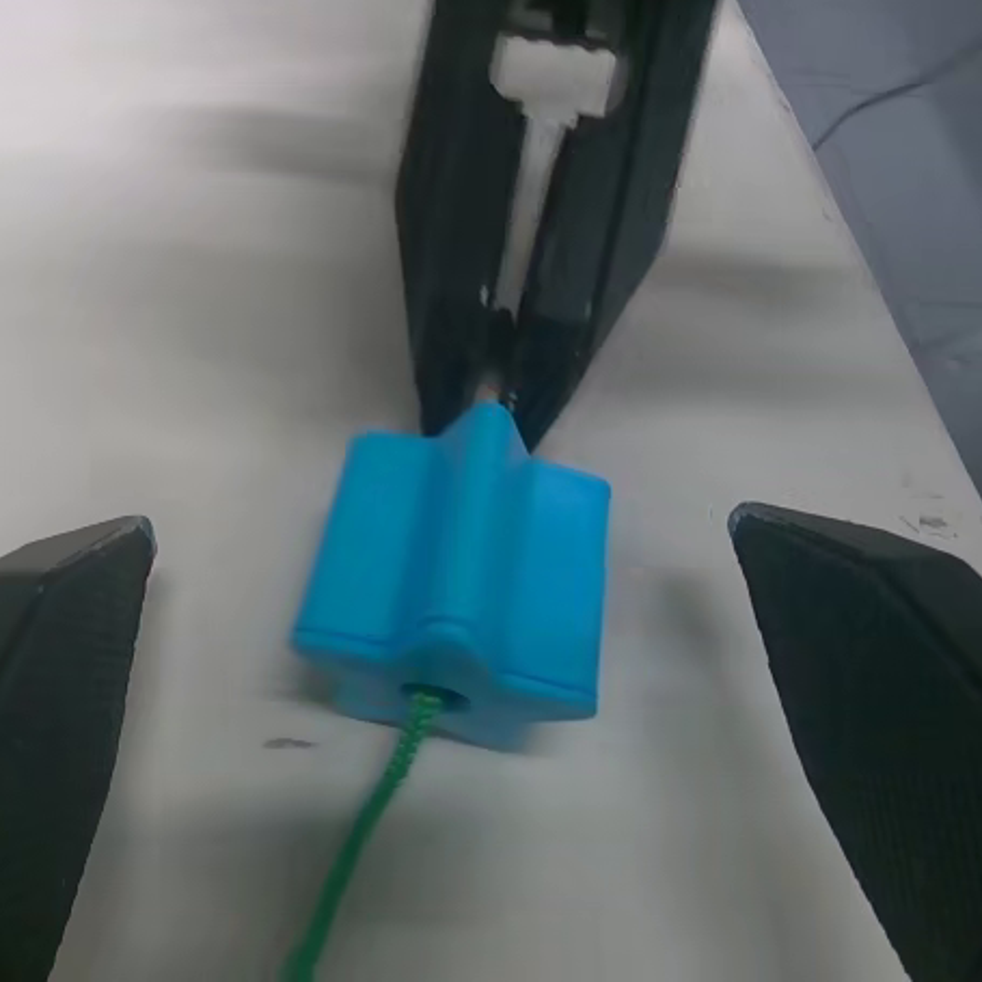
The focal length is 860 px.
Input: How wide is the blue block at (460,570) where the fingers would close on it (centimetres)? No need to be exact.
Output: 3 cm
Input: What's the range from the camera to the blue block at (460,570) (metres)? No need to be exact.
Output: 0.09 m
